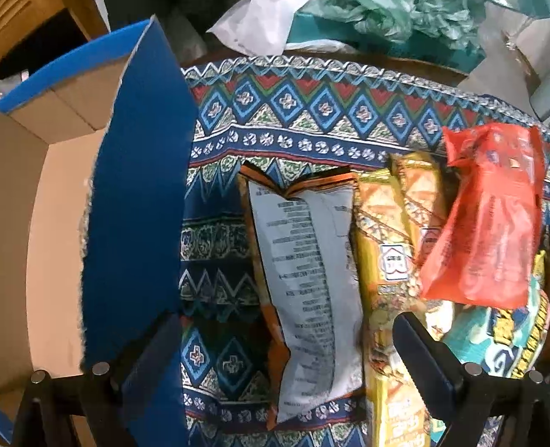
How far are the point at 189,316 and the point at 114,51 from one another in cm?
20.5

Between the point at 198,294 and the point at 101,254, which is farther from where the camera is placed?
the point at 198,294

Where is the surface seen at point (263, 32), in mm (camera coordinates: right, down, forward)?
(-19, -263, 286)

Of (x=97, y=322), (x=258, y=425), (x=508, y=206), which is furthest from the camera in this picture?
(x=258, y=425)

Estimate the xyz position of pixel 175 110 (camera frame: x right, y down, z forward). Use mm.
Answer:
(-74, -84, 171)

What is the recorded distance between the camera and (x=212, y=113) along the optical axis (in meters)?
0.22

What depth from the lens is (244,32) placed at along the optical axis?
300 mm

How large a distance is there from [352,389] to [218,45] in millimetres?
744

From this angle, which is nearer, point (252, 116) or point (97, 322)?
point (97, 322)

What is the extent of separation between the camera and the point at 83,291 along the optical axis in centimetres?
7.7

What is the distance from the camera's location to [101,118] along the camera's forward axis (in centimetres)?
20.5

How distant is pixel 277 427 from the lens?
14.6 cm

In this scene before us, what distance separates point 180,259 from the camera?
0.19 meters

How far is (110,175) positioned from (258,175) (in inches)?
2.97

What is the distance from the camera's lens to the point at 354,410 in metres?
0.16

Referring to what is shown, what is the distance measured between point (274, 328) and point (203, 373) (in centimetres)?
8.4

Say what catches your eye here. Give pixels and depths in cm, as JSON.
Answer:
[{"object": "blue cardboard box", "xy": [138, 207], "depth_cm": 12.7}, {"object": "patterned tablecloth", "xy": [328, 92], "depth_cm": 21.2}, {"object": "red packet", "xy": [490, 216], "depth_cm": 12.3}]

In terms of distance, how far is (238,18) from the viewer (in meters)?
0.30
